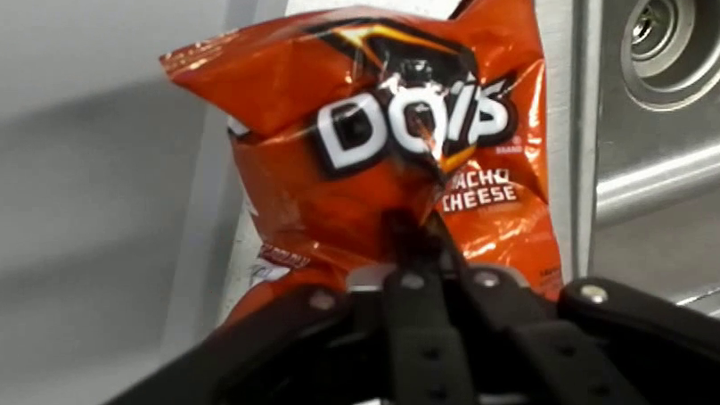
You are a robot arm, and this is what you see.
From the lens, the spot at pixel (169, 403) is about 9.1 cm away.
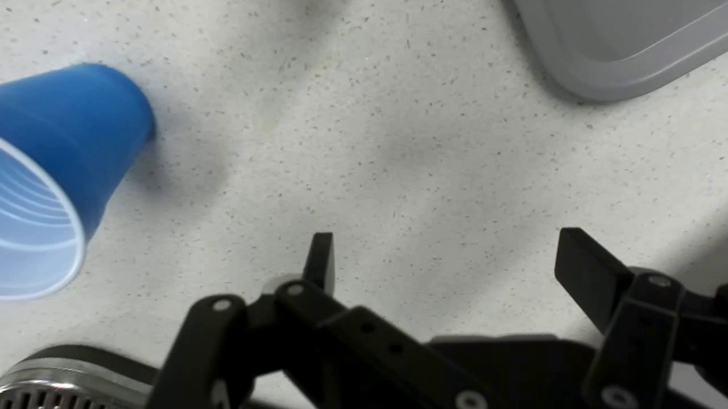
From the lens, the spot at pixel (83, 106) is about 19.8 cm away.
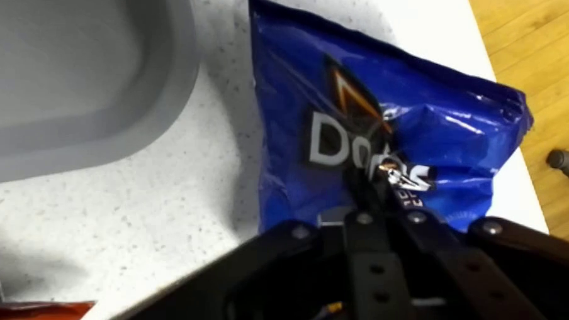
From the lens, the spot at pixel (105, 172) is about 22.1 cm away.
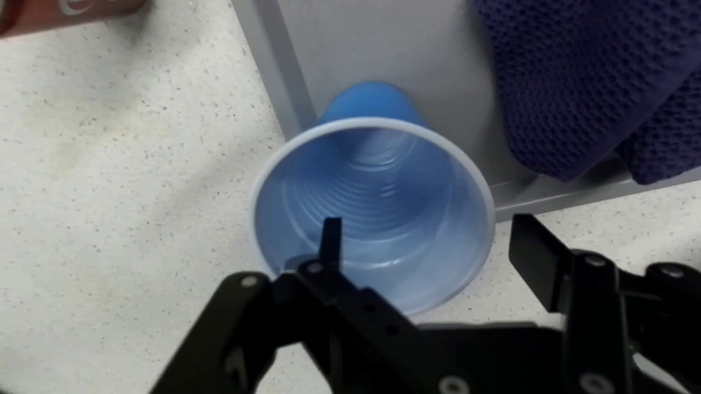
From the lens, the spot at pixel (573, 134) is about 19.3 cm away.
